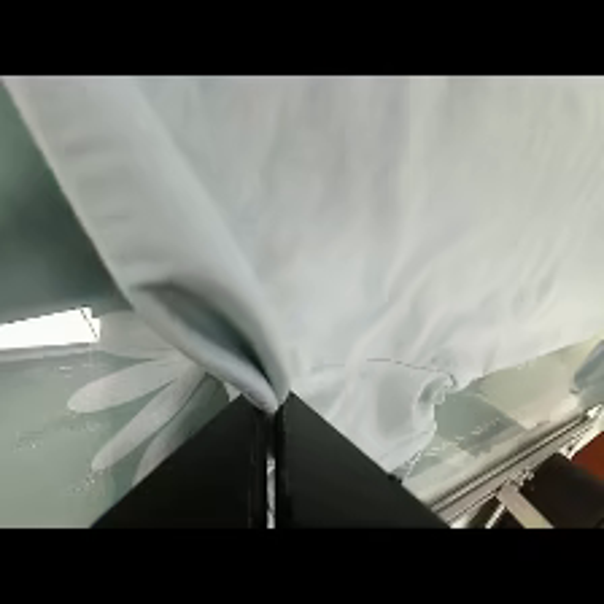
Prompt: I'd like the distance from the camera to the surface at 152,370. No need to be exact. Reply in plain English.
Response: I'd estimate 18 cm.

Prompt: I'd like the distance from the camera to the surface at 79,440. No need to be exact. Reply in plain English.
Response: I'd estimate 18 cm.

Prompt: I'd like the distance from the camera to the surface at 98,346. No need to be exact. Reply in plain English.
Response: I'd estimate 16 cm.

